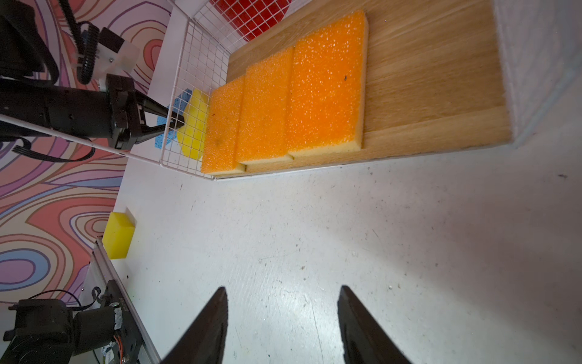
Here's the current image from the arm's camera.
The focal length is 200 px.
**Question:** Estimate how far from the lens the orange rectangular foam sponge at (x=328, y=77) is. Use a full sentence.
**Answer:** From the viewpoint of this photo, the orange rectangular foam sponge at (x=328, y=77) is 181 mm away.

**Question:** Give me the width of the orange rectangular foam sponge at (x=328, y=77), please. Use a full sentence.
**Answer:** Edge to edge, the orange rectangular foam sponge at (x=328, y=77) spans 71 mm.

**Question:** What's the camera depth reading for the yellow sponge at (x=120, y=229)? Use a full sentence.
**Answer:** In this image, the depth of the yellow sponge at (x=120, y=229) is roughly 442 mm.

